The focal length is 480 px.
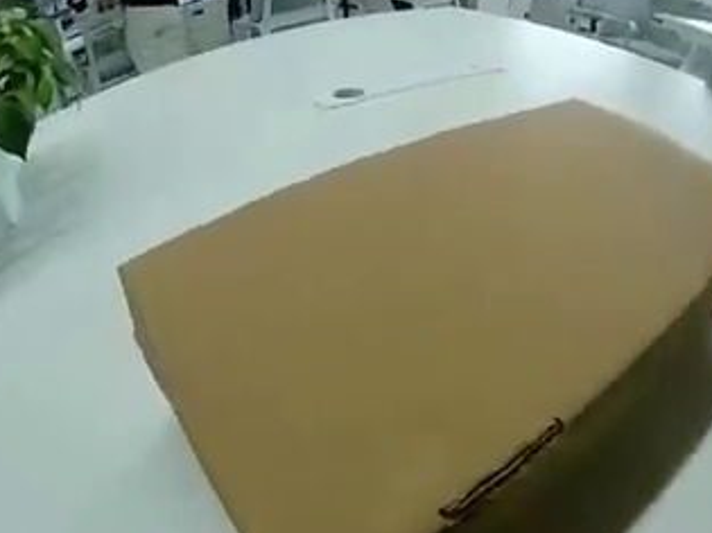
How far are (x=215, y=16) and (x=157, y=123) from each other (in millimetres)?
2489

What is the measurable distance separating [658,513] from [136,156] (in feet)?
1.952

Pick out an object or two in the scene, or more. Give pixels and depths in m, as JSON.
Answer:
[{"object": "shoe box", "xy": [428, 326], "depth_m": 0.140}]

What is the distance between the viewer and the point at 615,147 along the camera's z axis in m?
0.228

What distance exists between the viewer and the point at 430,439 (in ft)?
0.365

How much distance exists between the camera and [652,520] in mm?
158

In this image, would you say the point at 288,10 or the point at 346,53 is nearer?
the point at 346,53

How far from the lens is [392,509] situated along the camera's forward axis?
0.320 feet

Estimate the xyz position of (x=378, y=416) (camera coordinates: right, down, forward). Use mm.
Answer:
(6, 38, 118)

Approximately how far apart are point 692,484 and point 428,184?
189 millimetres

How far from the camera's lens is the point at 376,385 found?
125 mm

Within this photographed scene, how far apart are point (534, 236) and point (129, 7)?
9.072 feet

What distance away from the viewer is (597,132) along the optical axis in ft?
0.807

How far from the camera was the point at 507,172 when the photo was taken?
0.206 meters

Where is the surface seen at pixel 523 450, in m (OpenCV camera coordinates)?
(0.041, 0.045, 0.106)

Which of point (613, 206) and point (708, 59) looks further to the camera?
point (708, 59)

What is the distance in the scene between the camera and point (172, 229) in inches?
14.89

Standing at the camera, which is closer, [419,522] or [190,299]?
[419,522]
